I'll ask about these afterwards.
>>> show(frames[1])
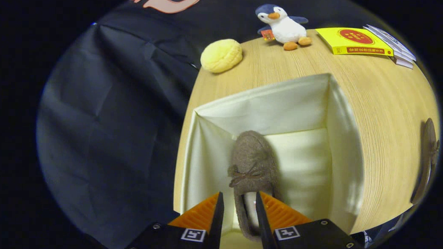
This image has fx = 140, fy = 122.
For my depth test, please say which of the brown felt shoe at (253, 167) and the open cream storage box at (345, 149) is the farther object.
The brown felt shoe
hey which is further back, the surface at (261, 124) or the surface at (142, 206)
The surface at (142, 206)
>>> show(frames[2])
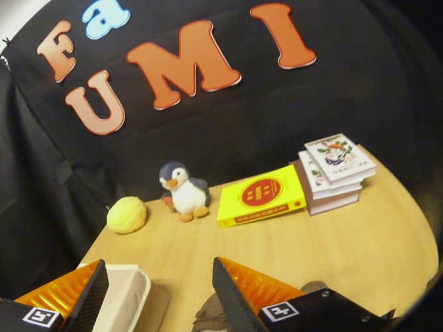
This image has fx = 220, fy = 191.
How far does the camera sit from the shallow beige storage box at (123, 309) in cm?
27.5 cm
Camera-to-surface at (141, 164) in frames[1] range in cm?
61.8 cm
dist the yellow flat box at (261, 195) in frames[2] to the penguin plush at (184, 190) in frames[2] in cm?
26.7 cm
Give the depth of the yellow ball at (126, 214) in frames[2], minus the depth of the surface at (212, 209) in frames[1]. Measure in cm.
63.3 cm
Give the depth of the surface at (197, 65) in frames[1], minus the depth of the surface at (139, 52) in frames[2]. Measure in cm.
22.1 cm
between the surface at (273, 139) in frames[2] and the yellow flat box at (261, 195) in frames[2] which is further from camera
The surface at (273, 139) in frames[2]
